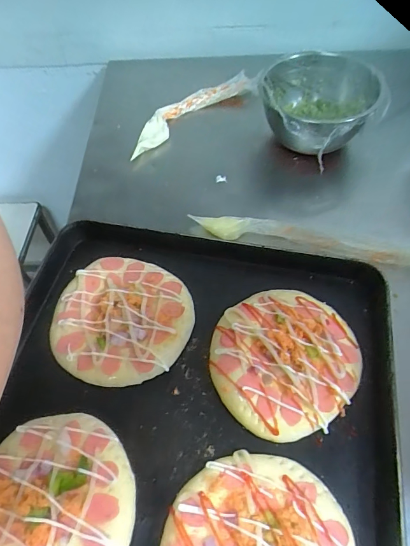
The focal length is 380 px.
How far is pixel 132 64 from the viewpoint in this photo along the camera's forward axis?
29.53 inches

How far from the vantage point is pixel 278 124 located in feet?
1.810

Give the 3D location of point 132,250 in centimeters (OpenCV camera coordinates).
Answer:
(-9.5, -2.9, 49.9)

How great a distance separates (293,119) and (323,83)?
0.168 meters

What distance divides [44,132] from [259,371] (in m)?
0.794

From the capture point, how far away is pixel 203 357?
415 millimetres

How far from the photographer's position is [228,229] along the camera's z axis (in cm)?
51.9

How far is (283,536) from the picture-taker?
298mm

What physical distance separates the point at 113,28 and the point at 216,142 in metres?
0.299

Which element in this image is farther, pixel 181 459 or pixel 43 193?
pixel 43 193

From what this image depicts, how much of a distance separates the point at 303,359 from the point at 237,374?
0.069 meters

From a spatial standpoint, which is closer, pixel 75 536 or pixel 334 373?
pixel 75 536

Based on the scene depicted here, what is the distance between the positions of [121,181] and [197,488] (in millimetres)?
443

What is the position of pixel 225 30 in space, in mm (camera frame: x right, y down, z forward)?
(38, -444, 703)

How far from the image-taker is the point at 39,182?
1.033 meters

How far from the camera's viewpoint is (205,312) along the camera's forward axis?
20.59 inches

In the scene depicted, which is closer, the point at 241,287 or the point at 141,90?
the point at 241,287

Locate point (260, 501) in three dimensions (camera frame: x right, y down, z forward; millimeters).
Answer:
(46, 191, 320)

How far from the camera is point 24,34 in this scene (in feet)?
2.211

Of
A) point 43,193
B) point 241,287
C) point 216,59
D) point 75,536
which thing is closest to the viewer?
point 75,536

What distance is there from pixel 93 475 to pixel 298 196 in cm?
49.6

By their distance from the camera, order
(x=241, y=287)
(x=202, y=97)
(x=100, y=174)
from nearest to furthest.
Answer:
(x=241, y=287) → (x=100, y=174) → (x=202, y=97)

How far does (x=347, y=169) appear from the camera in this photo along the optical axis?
607 mm
